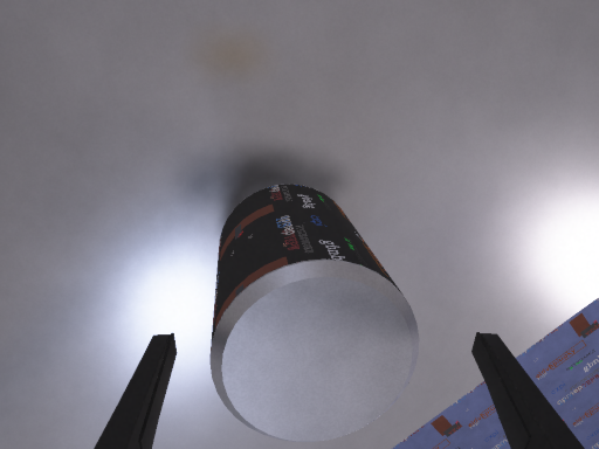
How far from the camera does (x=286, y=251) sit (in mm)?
165

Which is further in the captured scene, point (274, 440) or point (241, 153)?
point (274, 440)

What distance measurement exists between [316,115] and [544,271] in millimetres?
173

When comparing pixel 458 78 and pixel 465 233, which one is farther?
pixel 465 233

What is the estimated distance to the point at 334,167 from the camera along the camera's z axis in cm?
25.5

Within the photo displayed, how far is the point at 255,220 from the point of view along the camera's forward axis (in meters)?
0.208

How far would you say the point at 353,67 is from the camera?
0.239 meters

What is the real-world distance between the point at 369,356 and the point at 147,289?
0.482ft

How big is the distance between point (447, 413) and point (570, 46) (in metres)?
1.275

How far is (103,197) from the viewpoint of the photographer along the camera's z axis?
0.801 feet

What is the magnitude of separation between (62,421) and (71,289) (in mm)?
88

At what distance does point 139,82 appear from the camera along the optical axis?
22.9cm

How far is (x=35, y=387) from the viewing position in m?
0.274

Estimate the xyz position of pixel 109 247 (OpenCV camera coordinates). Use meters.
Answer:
(-0.101, 0.012, 0.253)

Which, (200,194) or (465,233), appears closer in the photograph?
(200,194)

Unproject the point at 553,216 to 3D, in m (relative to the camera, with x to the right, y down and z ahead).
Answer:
(0.151, -0.004, 0.282)

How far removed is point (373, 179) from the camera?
0.260 m
